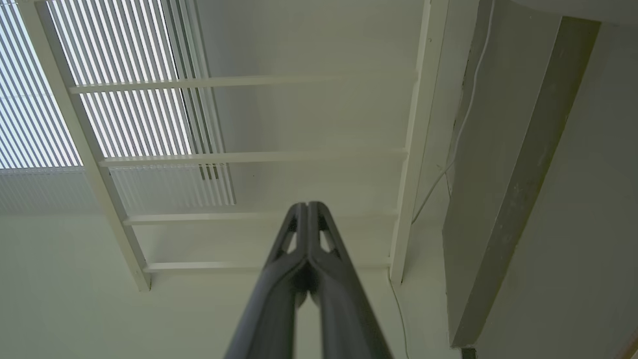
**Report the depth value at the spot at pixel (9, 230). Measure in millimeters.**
Approx. 1051 mm

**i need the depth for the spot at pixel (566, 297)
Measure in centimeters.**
Approx. 62.2 cm

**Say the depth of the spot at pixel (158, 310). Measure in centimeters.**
Approx. 96.9 cm

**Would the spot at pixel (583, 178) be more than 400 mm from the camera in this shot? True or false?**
True

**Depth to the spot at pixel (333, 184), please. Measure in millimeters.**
Approx. 1076 mm

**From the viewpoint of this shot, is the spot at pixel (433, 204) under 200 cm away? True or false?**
True

